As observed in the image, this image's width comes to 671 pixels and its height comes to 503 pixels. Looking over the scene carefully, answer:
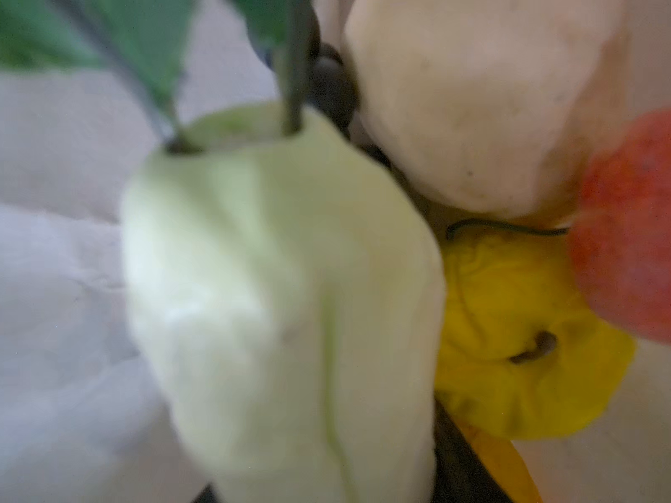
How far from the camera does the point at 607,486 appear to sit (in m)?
0.093

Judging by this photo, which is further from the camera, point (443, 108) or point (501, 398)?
point (501, 398)

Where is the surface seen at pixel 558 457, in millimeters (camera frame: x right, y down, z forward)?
(92, 79, 110)

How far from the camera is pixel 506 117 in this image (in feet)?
0.189

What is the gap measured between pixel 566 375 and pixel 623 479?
0.161ft

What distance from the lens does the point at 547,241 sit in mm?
75

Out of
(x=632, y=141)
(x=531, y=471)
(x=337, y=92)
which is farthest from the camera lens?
(x=531, y=471)

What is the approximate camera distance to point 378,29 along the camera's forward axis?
6.4 cm

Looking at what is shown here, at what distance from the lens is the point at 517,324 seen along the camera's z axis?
7.5 centimetres

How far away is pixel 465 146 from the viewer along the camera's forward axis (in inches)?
2.46

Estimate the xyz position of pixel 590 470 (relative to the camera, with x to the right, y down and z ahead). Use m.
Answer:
(0.095, 0.076, 0.099)

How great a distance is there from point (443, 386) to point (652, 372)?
58 millimetres

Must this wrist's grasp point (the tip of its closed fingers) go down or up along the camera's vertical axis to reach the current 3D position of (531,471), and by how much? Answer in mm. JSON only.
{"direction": "down", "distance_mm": 41}

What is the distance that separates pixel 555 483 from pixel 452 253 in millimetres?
108

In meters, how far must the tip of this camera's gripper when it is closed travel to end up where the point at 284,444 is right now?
0.049

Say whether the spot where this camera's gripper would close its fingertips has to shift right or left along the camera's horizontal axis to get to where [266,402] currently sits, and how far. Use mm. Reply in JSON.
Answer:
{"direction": "left", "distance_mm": 17}

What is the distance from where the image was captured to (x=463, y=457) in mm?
64

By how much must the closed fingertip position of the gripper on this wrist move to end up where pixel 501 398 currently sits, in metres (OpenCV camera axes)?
(0.047, -0.007, -0.010)

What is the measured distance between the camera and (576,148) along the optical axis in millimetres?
59

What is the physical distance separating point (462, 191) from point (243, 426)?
0.067 m

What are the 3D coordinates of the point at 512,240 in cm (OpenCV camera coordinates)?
(5.2, -0.3, 7.9)

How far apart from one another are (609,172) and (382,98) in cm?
4.9

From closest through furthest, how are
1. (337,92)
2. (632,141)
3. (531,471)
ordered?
(632,141) < (337,92) < (531,471)

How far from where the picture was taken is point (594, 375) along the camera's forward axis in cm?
7.5

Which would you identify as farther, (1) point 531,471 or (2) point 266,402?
(1) point 531,471

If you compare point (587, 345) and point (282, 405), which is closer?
point (282, 405)
